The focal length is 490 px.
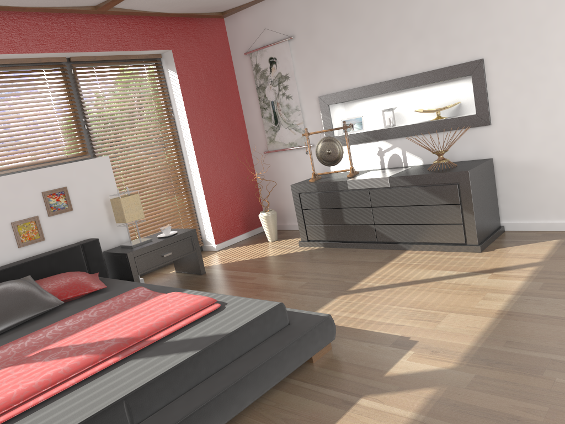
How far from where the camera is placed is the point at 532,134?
12.0 ft

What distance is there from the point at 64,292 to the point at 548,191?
139 inches

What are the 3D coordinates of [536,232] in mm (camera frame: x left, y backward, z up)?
(-1958, -3778, -156)

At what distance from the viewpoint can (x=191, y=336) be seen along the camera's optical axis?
2265 mm

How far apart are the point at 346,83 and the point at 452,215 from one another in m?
1.69

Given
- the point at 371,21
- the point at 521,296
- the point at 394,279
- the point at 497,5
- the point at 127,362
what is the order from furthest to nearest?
the point at 371,21 > the point at 497,5 > the point at 394,279 > the point at 521,296 > the point at 127,362

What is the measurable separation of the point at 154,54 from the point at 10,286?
2.80m

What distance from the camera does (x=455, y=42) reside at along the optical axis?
12.6 feet

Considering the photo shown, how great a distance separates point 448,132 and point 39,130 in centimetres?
343

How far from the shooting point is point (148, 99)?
4.94 metres

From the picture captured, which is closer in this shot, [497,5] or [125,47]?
[497,5]

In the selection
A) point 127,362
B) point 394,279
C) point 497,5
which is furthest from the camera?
point 497,5

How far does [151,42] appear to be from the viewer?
4707 millimetres

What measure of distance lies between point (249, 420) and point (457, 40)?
10.6 feet

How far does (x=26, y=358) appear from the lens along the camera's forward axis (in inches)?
89.6

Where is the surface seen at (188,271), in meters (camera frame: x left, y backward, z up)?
(0.87, -4.53, -0.55)

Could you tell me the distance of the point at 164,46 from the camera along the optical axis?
4817mm

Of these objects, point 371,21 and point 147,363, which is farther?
point 371,21

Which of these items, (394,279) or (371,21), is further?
(371,21)

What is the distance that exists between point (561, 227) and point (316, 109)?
2.42 meters

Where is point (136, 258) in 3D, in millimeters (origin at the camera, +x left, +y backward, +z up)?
(1173, -3933, -370)

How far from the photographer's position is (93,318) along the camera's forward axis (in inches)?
106

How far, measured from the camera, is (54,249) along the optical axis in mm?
3786
